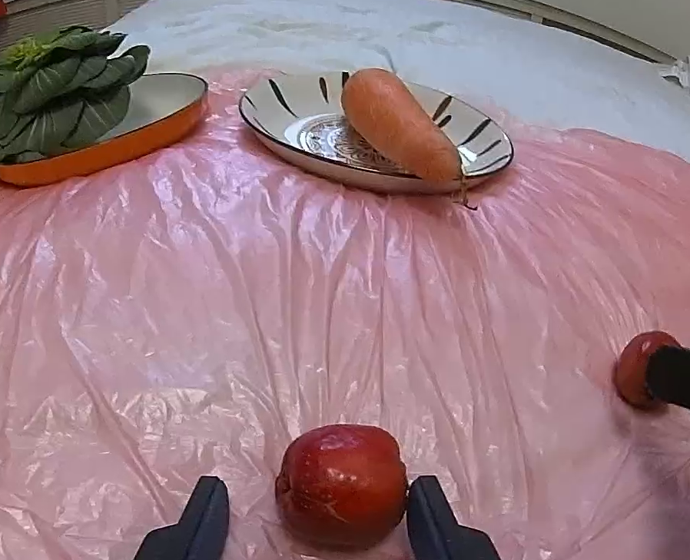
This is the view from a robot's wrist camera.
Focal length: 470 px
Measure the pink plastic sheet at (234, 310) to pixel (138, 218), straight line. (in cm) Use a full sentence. A straight line from the pink plastic sheet at (234, 310) to pixel (138, 218) would be 7.1 cm long.
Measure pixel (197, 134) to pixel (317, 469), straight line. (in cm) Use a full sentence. A straight line from pixel (197, 134) to pixel (317, 469) would be 24.3 cm long.
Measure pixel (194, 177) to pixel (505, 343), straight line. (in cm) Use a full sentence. A straight line from pixel (194, 177) to pixel (505, 343) would be 16.5 cm long.
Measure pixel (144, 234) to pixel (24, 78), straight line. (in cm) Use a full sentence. A straight line from pixel (144, 234) to pixel (24, 78) would be 17.9 cm long.
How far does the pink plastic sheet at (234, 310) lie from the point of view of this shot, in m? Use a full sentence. The z-distance from the camera to the pink plastic sheet at (234, 310) is 0.160 m.
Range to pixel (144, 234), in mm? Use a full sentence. Along the camera's viewing axis, pixel (144, 234) is 183 mm out.
